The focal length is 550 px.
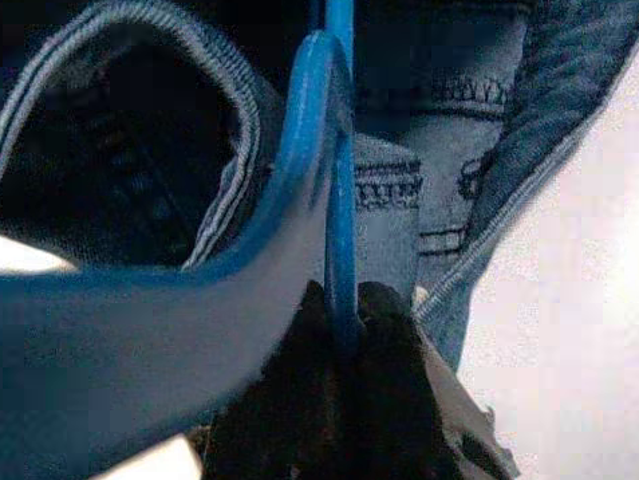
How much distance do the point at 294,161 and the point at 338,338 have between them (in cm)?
2.6

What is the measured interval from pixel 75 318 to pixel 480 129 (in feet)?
0.65

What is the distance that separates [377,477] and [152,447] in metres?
0.03

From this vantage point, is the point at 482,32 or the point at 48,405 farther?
the point at 482,32

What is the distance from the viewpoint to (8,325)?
0.05m

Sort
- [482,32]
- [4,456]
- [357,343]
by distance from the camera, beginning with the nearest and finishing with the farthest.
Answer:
[4,456]
[357,343]
[482,32]

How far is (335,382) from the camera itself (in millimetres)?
68

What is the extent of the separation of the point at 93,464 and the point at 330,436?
0.084 ft

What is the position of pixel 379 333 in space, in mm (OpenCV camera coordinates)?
(8, 13, 76)

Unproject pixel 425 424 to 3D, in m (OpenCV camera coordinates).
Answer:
(0.012, 0.020, 0.061)

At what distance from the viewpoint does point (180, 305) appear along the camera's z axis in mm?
60

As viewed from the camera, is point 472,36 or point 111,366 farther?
point 472,36

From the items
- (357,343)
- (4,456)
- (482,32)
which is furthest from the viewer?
(482,32)

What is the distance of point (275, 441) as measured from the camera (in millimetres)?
60

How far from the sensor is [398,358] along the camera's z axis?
0.07 metres

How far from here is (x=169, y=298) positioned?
0.06 metres

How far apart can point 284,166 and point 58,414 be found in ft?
0.12

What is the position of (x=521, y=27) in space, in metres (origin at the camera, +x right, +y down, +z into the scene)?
(0.077, -0.081, 0.217)

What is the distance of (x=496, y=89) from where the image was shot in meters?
0.22

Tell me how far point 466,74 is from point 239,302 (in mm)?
184

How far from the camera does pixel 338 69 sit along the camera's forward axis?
3.04 inches

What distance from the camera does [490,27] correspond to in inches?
8.52

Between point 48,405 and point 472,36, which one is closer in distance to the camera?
point 48,405
